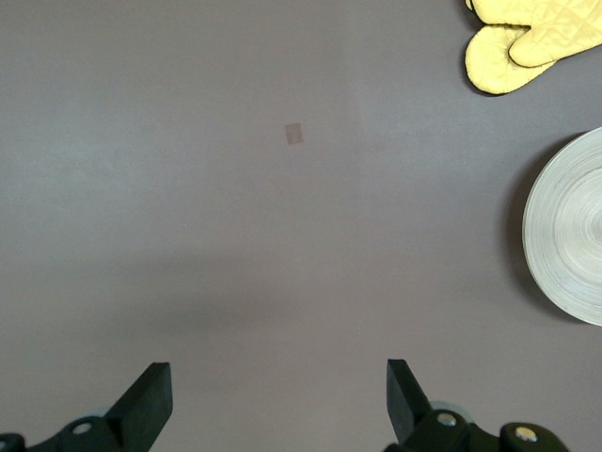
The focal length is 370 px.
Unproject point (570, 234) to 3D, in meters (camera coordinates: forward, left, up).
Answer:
(0.536, -0.395, -0.007)

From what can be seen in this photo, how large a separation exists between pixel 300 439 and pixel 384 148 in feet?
1.627

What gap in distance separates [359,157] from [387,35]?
0.599 feet

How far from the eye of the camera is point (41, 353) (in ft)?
1.993

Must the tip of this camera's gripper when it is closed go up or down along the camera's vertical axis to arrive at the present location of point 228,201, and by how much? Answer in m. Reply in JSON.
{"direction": "up", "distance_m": 0.106}

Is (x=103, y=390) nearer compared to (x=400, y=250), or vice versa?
(x=400, y=250)

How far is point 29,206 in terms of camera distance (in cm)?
58.0

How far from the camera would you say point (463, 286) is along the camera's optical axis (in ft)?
1.878

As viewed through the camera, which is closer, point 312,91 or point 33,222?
point 312,91

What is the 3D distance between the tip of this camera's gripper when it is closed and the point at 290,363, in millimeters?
457

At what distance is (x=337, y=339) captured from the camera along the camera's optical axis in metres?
0.587

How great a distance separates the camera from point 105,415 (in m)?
0.115

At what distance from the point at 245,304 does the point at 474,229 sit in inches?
14.87

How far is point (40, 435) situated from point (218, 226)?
0.483m

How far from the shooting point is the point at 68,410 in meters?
0.617

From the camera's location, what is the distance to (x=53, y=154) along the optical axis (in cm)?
57.0

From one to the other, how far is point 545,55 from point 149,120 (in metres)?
0.583

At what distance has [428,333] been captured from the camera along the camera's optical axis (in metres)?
0.582

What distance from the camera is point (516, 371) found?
1.920ft

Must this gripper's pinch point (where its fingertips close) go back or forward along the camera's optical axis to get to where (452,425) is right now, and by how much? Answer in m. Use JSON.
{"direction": "back", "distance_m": 0.064}

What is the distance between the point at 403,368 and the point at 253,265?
1.492 ft

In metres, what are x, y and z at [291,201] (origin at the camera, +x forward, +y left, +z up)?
(0.565, 0.020, 0.043)

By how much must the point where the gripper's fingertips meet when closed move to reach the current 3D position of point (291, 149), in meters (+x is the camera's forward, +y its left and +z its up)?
(0.392, 0.009, 0.185)

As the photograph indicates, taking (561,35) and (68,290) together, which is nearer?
(561,35)

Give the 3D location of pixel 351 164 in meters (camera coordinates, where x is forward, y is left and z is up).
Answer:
(0.556, -0.072, 0.100)
